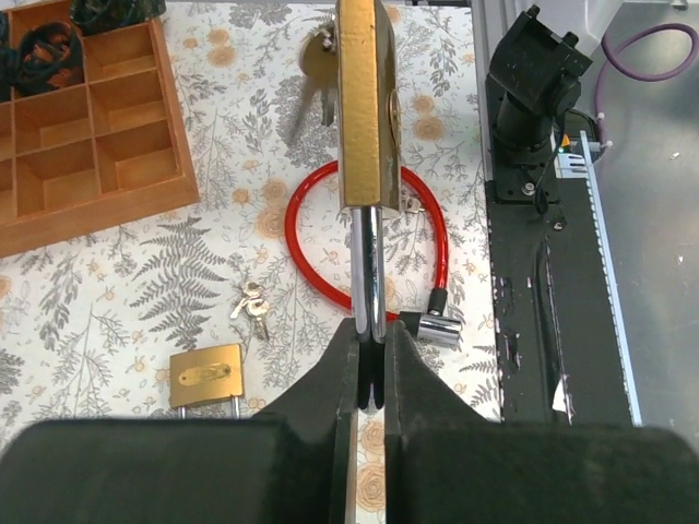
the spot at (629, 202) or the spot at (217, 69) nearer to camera The spot at (629, 202).
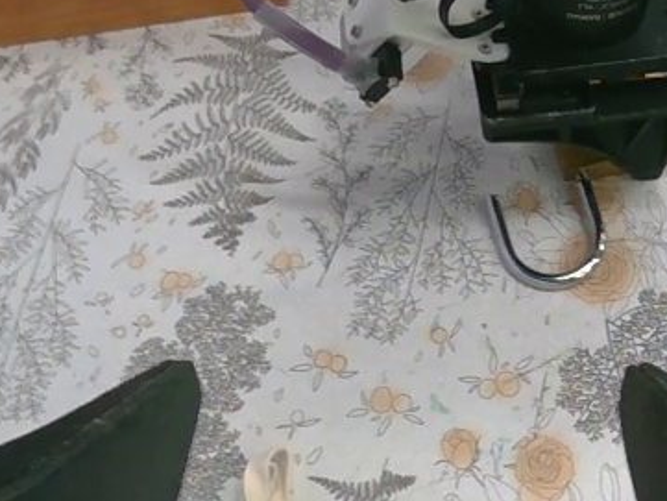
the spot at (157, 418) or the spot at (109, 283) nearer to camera The spot at (157, 418).
